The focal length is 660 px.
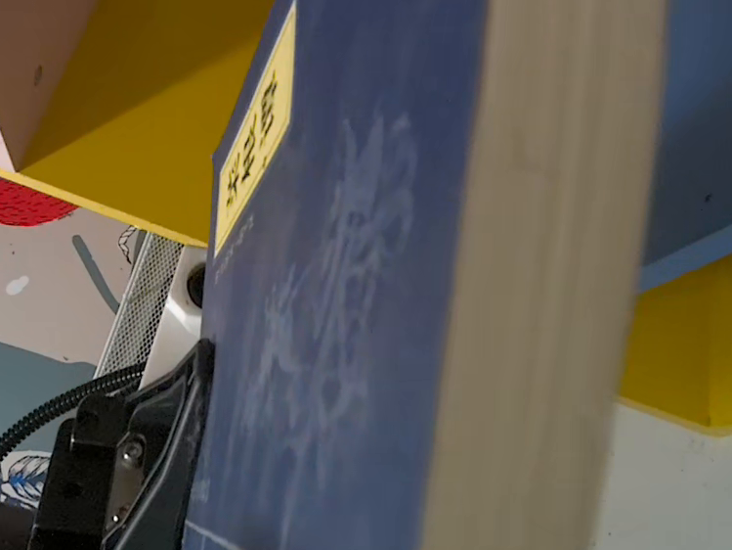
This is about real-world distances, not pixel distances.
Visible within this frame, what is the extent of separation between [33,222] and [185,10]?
0.398 meters

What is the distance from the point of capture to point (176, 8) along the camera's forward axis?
1.186 feet

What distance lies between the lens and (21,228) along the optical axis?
65.4 centimetres

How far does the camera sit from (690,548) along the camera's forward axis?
394 mm

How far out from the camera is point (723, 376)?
390 mm

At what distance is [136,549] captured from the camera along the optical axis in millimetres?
197

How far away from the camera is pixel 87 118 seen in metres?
0.326

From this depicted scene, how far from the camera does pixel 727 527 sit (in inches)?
14.74

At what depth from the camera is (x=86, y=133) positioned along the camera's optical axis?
0.323 metres

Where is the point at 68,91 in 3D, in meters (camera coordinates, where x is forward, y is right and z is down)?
(0.326, -0.158, -0.091)

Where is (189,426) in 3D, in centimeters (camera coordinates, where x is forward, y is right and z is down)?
(18.3, -5.1, 4.0)

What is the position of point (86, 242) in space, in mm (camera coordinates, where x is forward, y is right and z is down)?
(670, -301, -33)

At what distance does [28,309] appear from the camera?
0.643 m
